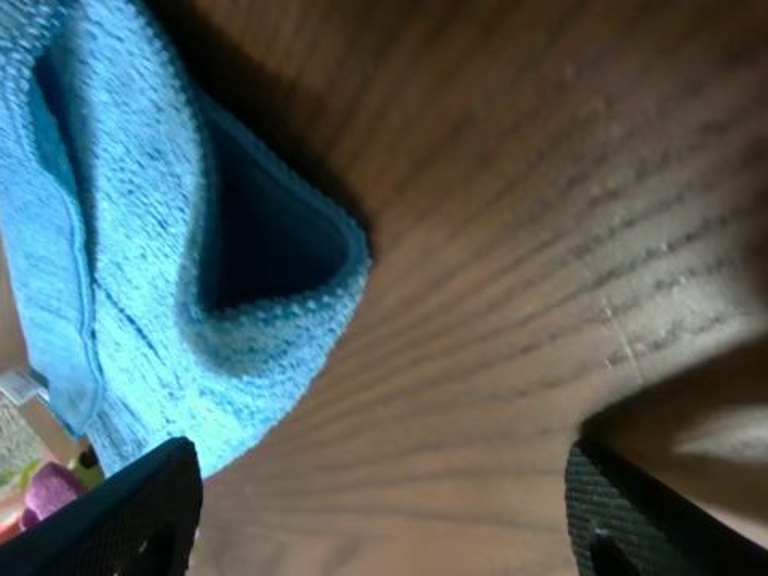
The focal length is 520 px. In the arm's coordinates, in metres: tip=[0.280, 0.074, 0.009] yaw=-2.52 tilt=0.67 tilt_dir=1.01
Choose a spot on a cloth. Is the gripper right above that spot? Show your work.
Cloth: pixel (160, 360)
Where the gripper would land: (444, 394)
Gap right in the image ≈ -0.110 m
Gap up in the image ≈ -0.052 m (measured in the arm's xy plane; from this camera angle, the point appears above the landing spot)
Image right, in the arm's axes = (cos(yaw), sin(yaw)) = (cos(-2.52), sin(-2.52)) = (-0.813, -0.582)
Image up, in the arm's axes = (-sin(yaw), cos(yaw)) = (0.582, -0.813)
Move = gap right · image right + gap up · image up = -0.110 · (-0.813, -0.582) + (-0.052) · (0.582, -0.813) = (0.059, 0.106) m
Goal = tip + move = (0.280, 0.074) + (0.059, 0.106) = (0.339, 0.180) m
Length of the move = √(0.059² + 0.106²) = 0.121 m
Lined up (within 0.02 m)? 0.121 ≥ 0.02, so no
